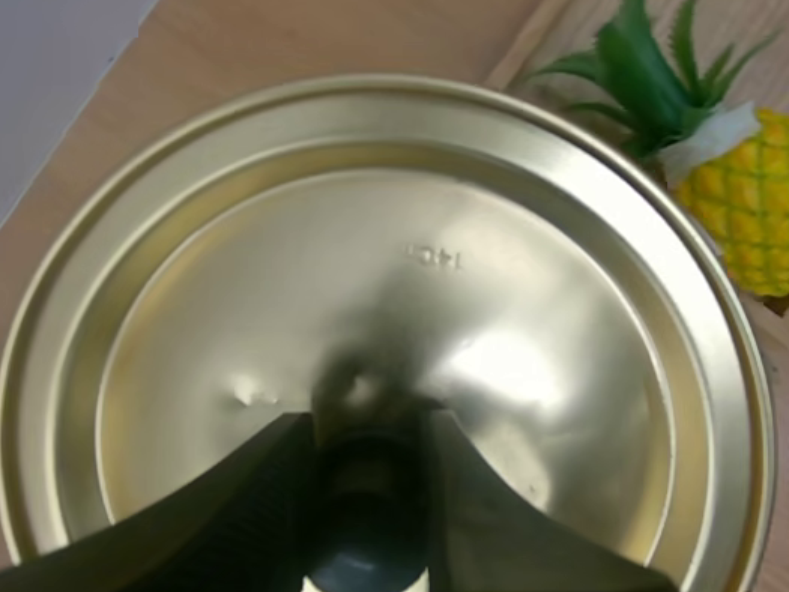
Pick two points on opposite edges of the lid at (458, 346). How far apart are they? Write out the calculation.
True span: about 16.1 cm
Opposite edges: (27, 295), (766, 383)
Span in pixels = sqrt((766 - 27)^2 + (383 - 295)^2) = 744 px
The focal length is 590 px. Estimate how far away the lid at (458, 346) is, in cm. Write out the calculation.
Depth = focal length * true span / span in pixels = 590 * 16.1 / 744 = 12.8 cm
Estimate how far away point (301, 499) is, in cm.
11.2
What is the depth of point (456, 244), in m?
0.133
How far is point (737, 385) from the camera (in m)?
0.127
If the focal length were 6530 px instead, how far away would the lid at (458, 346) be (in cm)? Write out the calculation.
Depth = focal length * true span / span in pixels = 6530 * 16.1 / 744 = 141.3 cm
